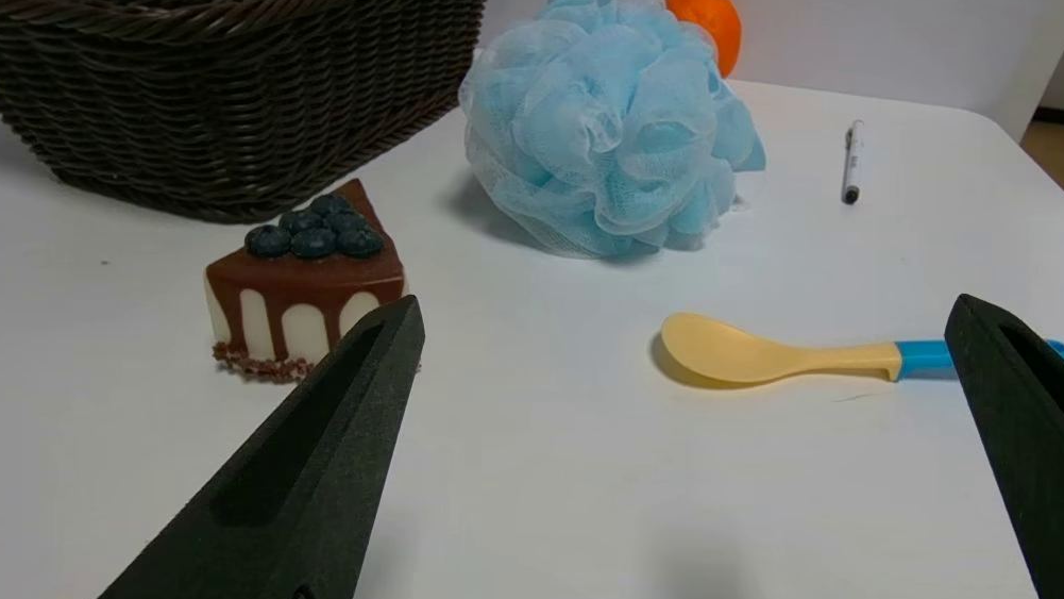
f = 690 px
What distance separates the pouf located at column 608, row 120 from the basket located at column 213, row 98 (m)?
About 0.166 meters.
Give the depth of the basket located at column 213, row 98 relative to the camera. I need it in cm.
About 28.8 centimeters.
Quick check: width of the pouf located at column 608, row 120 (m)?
About 0.135 meters.
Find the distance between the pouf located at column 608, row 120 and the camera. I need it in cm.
About 29.1 centimeters.
